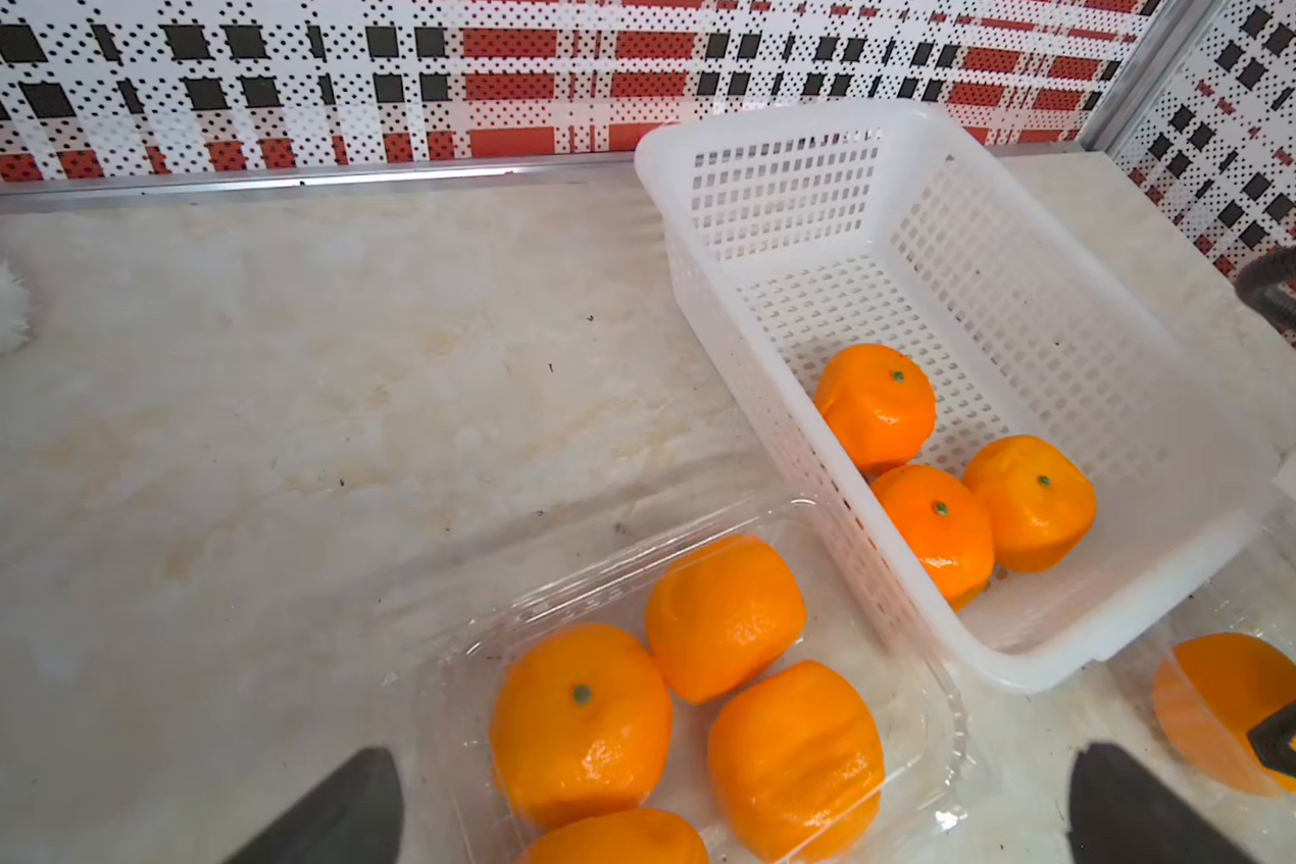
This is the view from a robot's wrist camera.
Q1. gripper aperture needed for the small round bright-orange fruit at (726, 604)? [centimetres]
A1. 6.9 centimetres

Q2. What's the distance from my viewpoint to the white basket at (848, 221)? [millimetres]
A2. Maybe 552 millimetres.

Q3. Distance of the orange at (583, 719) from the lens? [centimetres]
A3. It's 26.6 centimetres away.

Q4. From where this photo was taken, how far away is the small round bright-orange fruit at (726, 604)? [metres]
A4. That's 0.297 metres.

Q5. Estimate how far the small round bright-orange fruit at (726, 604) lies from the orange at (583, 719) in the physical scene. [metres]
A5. About 0.071 metres, straight-line.

